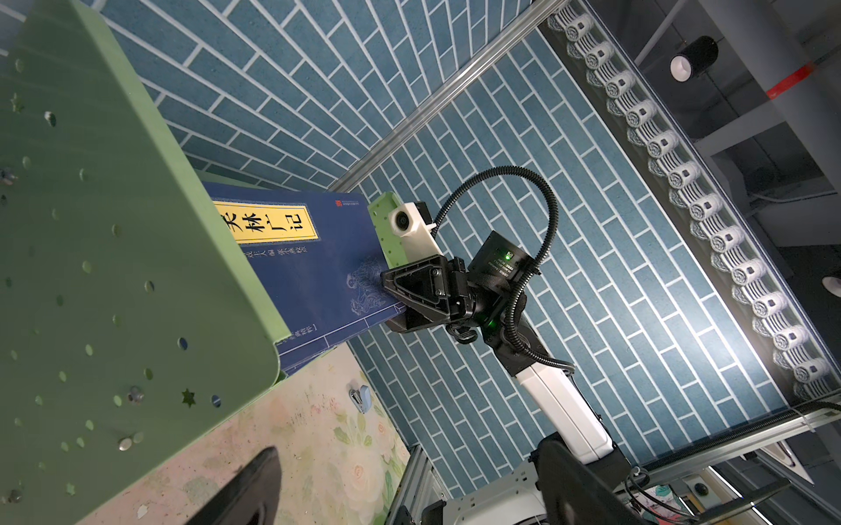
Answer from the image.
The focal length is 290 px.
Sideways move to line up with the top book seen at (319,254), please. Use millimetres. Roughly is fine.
Left: 78mm.
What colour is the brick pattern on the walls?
The bricks are blue with pale lines between them.
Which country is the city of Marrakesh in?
Morocco
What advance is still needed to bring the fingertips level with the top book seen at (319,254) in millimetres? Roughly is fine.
Roughly 189mm.
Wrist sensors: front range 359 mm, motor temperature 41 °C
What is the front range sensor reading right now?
The front range sensor reads 359 mm.
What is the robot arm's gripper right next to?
The gripper is right next to the edge of the book.
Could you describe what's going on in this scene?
A black and white robot arm has its gripper at a book that sits by a green panel dotted with small holes. Below is a surface with a floral pattern, and behind are walls with a brick pattern. The view is tilted, and pipes and lights show up near the ceiling.
